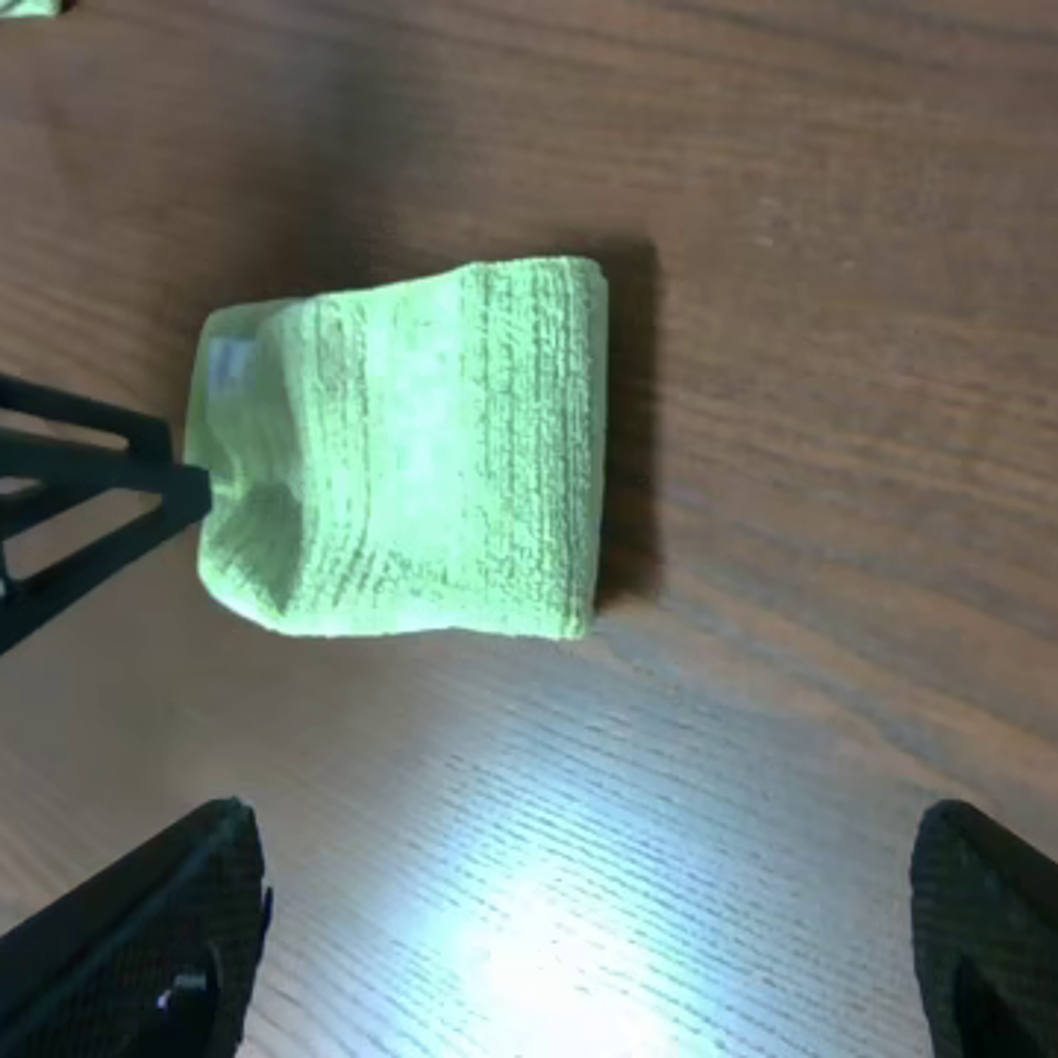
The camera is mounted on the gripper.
Ignore everything else; how wide is the cloth seen at (398, 401), in cm?
=> 10.9
